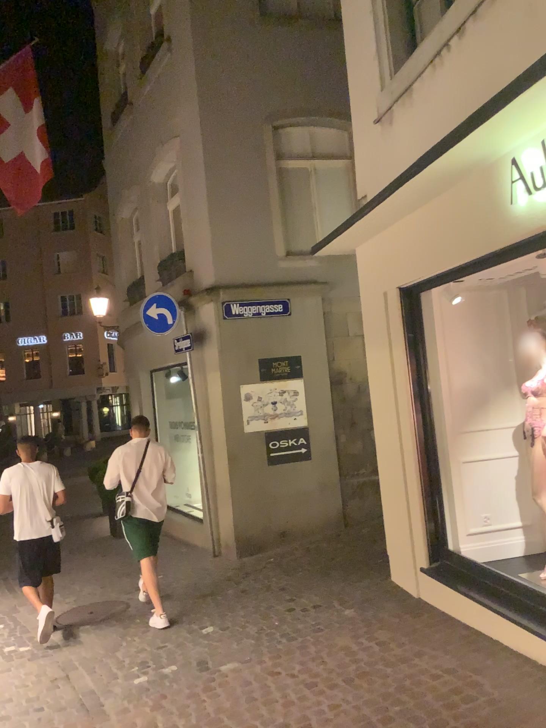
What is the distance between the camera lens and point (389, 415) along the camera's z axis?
5.00 metres

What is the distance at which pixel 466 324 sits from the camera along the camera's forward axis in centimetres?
483

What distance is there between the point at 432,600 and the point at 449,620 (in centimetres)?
29

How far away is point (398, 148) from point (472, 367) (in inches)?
71.3

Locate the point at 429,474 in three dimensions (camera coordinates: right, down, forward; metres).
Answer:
(1.28, 0.97, 4.92)

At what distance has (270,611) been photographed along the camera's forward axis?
16.4 ft

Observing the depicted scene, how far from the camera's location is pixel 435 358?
16.1 feet

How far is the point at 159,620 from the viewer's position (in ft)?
16.4

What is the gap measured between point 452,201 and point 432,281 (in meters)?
0.58

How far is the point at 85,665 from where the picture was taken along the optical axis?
172 inches

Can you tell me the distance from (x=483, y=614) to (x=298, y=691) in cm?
132

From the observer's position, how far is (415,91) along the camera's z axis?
439 centimetres

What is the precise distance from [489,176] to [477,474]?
243 cm

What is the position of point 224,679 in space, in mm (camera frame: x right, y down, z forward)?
(-303, 2082, 3893)

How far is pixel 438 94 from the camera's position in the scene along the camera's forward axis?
160 inches

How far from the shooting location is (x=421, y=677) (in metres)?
3.55

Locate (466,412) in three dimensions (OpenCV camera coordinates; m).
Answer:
(1.56, 0.45, 4.86)
